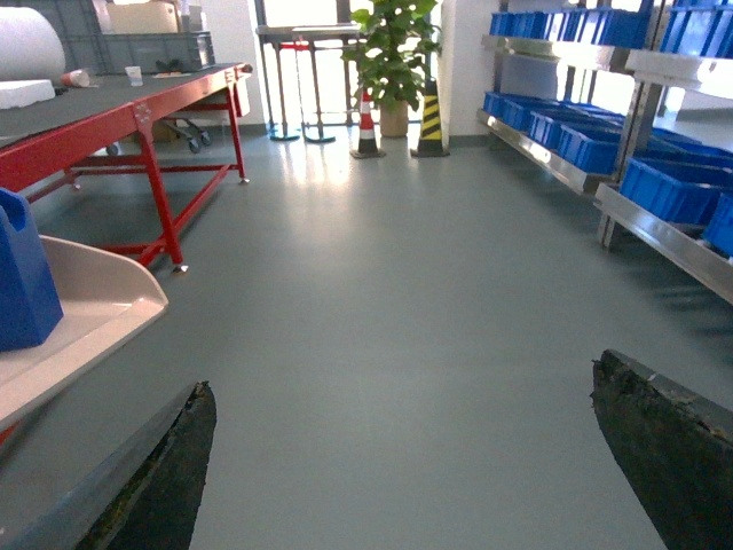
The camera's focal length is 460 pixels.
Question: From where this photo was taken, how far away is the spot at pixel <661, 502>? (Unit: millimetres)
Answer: Roughly 82 millimetres.

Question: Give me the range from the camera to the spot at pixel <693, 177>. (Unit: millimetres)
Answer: I'd say 1851 millimetres.

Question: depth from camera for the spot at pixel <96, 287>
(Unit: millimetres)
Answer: Approximately 321 millimetres.

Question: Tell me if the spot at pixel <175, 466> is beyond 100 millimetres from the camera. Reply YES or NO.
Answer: NO

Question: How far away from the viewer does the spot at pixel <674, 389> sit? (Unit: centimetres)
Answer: Its depth is about 8.1 centimetres.

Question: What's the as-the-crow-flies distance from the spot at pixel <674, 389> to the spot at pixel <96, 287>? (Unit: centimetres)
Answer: Looks like 34.7 centimetres.

